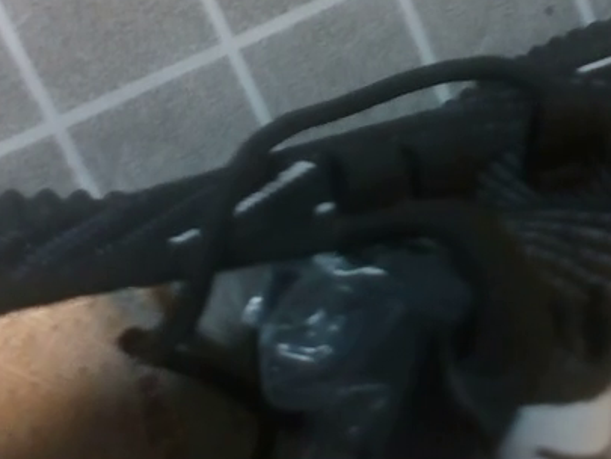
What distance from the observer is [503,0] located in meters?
0.198

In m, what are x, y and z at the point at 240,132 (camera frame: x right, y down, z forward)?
(-0.013, -0.020, 0.189)

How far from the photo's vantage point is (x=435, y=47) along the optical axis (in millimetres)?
196

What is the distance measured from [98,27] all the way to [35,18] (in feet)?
0.039

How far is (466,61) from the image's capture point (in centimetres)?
19.4

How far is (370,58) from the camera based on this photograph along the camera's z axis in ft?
0.633

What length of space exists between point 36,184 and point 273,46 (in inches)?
2.17

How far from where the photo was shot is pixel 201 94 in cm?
18.7

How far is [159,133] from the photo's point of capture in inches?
7.30

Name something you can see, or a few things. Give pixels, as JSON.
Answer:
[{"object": "shoe", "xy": [478, 178]}]

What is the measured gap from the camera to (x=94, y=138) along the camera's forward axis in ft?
0.601

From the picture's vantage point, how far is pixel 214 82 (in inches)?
7.36

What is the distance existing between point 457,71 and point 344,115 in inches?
1.03

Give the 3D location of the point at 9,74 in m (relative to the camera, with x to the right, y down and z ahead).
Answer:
(-0.057, -0.030, 0.179)

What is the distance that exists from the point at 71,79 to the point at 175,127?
0.072 ft
